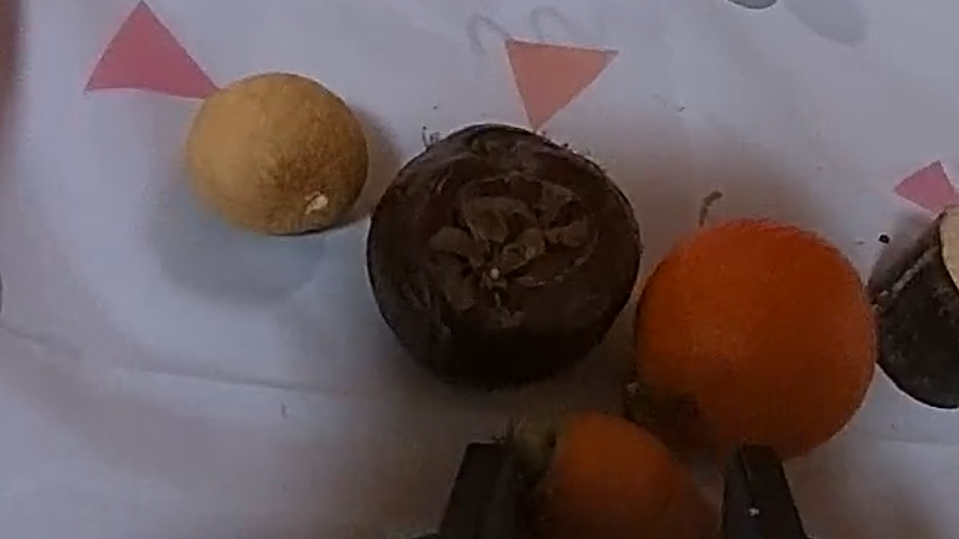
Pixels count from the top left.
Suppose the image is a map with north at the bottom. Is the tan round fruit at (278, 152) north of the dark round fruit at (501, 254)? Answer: No
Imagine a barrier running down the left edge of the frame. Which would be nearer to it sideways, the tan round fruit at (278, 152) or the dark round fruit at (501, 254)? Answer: The tan round fruit
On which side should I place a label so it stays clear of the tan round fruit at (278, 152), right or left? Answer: Right
